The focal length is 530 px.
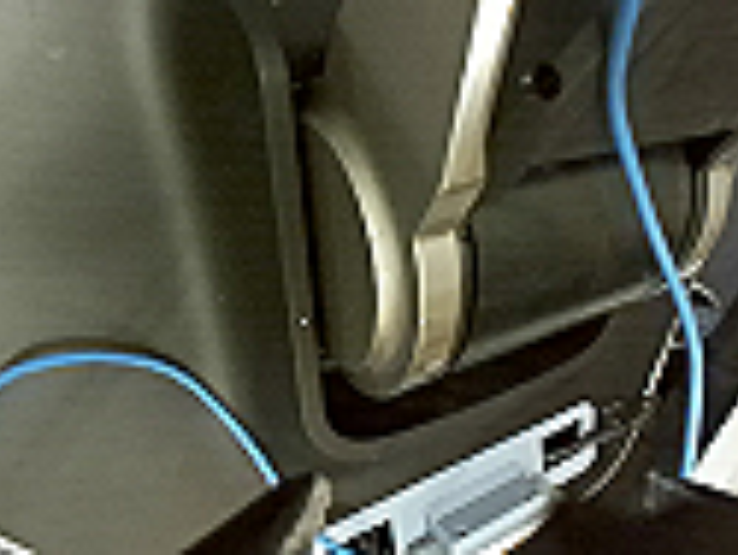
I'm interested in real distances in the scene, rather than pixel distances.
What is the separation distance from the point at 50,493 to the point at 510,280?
19.2 cm

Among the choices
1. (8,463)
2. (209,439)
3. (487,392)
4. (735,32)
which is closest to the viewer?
(735,32)

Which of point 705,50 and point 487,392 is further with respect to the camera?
point 487,392

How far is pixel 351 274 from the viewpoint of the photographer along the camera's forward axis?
0.602ft

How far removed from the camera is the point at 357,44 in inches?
6.34

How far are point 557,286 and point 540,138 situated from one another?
0.07m

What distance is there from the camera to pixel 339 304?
198 millimetres

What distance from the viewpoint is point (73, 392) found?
203 millimetres

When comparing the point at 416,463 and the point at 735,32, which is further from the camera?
the point at 416,463

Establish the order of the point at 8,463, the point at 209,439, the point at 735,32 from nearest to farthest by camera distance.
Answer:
1. the point at 735,32
2. the point at 8,463
3. the point at 209,439

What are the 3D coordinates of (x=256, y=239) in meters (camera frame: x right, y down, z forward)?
(-0.042, -0.014, 0.203)

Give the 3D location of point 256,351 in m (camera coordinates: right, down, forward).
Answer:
(-0.047, 0.031, 0.224)

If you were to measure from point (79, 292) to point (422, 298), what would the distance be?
0.423 feet

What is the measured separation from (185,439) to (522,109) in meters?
0.19

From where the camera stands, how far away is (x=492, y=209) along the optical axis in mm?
170

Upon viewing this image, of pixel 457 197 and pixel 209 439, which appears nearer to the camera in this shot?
pixel 457 197

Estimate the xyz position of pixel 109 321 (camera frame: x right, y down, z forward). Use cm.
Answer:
(-10.0, 1.7, 20.6)

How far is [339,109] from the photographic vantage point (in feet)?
0.58

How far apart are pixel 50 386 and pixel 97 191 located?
74 millimetres

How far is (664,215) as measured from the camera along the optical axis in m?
0.21

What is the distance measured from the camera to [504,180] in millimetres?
151

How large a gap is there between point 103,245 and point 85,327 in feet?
0.10

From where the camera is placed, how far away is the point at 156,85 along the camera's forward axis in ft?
0.66
